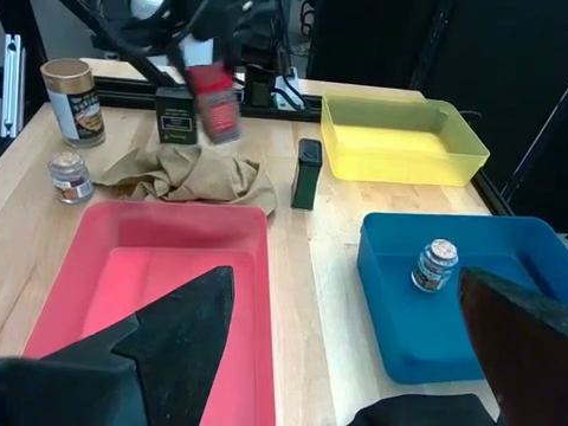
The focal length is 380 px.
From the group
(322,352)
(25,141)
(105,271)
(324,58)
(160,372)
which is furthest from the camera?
(324,58)

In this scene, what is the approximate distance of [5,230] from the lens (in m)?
0.458

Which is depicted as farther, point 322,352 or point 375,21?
point 375,21

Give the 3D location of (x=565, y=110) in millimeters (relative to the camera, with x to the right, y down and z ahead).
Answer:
(1053, -384, 1355)

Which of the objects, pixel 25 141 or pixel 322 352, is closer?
pixel 322 352

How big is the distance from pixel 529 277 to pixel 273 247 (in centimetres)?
34.1

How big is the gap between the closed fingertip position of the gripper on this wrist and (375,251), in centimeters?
39.2

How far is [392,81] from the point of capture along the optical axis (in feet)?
4.670

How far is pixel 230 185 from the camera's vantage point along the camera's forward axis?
472mm

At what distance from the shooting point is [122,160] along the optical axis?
1.746ft

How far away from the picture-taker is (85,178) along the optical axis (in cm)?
49.4

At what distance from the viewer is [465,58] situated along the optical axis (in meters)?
1.270

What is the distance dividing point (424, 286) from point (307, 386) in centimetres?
18.8

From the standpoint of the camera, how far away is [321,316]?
1.366 ft

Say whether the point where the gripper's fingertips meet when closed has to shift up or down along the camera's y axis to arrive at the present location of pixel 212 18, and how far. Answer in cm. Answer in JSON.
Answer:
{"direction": "up", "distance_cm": 21.8}

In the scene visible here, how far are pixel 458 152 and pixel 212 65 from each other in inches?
17.94

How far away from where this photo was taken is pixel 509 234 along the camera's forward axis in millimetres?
489

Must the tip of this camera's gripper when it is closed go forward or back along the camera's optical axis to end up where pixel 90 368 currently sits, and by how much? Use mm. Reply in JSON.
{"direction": "back", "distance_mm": 58}

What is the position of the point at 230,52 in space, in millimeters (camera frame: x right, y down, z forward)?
(-62, -186, 449)

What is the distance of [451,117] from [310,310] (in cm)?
49.1

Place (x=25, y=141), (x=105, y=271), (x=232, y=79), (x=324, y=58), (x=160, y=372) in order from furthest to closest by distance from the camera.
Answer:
(x=324, y=58) → (x=25, y=141) → (x=232, y=79) → (x=105, y=271) → (x=160, y=372)

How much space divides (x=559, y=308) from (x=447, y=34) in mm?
1393

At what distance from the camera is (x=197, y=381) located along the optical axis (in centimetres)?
8.2

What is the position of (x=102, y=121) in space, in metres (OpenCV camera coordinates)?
(-0.270, -0.137, 0.588)

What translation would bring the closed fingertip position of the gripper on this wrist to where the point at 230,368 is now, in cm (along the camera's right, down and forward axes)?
(-6.8, 12.8, 25.6)

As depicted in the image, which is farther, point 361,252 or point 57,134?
point 57,134

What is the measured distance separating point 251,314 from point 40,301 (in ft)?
0.690
